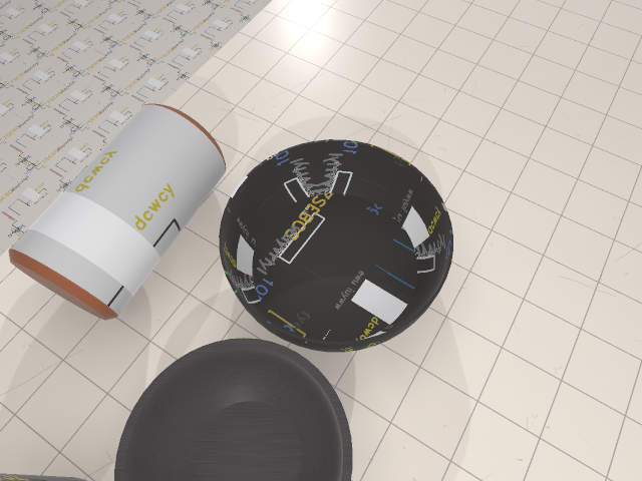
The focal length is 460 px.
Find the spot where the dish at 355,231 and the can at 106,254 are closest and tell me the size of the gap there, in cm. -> 2.3
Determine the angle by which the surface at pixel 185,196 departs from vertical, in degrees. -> 16
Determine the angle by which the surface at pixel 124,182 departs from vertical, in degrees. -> 71
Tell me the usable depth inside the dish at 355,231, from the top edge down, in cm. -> 4.2
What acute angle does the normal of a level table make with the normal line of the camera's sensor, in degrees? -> 28
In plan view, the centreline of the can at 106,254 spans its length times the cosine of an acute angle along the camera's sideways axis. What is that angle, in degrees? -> 63
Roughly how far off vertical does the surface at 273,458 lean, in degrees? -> 90
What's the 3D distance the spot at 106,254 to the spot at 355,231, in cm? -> 15.1
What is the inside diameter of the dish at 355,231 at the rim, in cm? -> 12.9
